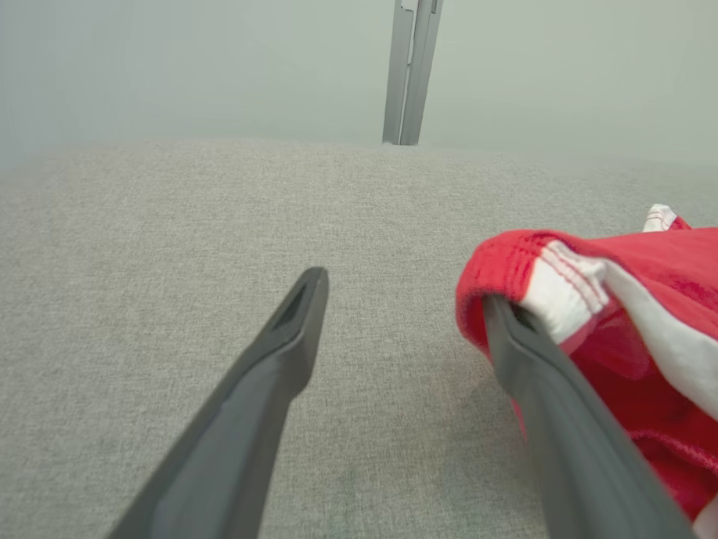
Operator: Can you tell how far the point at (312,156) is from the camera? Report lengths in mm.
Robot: 394 mm
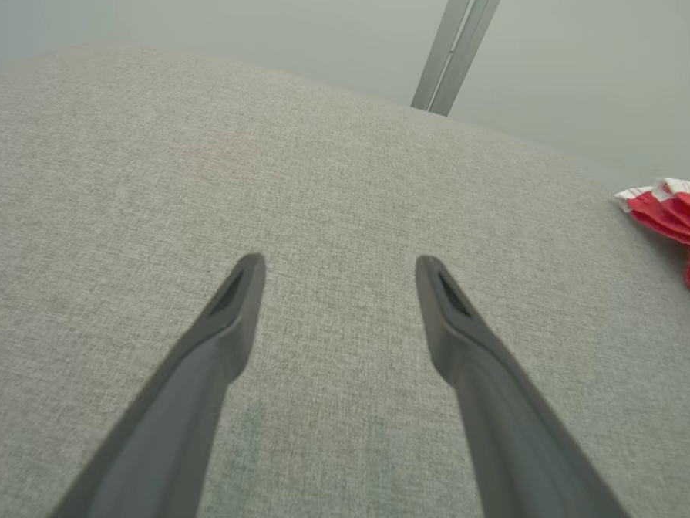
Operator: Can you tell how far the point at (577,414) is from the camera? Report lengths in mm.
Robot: 177 mm
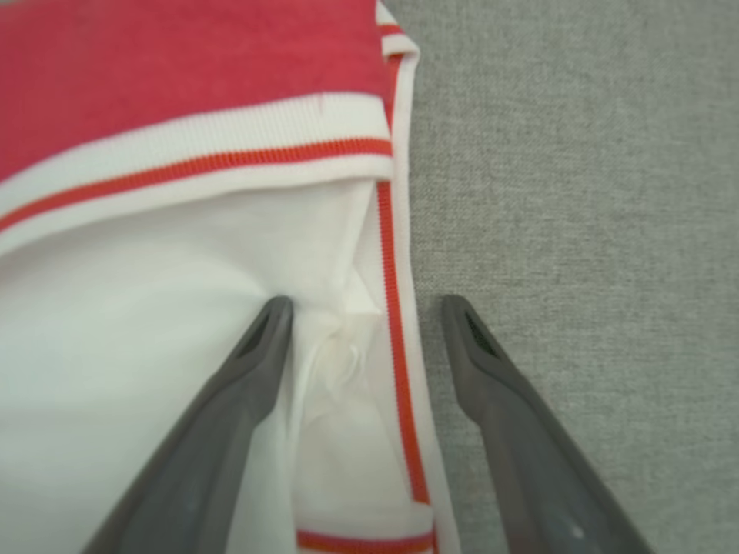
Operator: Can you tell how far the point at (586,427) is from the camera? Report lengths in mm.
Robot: 102 mm
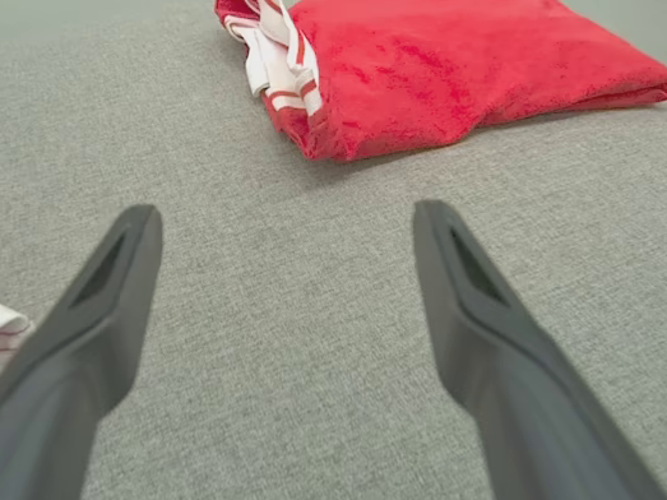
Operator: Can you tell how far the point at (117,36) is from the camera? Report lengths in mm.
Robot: 399 mm
